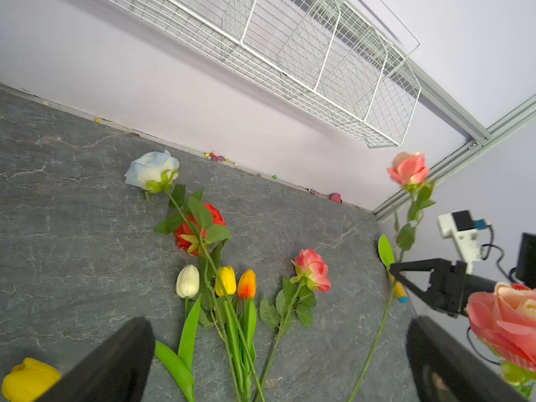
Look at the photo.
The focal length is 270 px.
In the plane perpendicular to the gripper's axis, the tool must move to align with the yellow tulip at 32,376 by 236 millimeters left and 189 millimeters down.
Depth-wise, along the approach, the red rose at 186,239 lies in front of the fingers by 292 millimeters.
The axial distance from the jaws to the orange tulip at 246,284 is 270 millimeters.
With respect to the gripper tips, the lateral displacement of the pinkish-red bloom at 532,325 is 196 millimeters right.
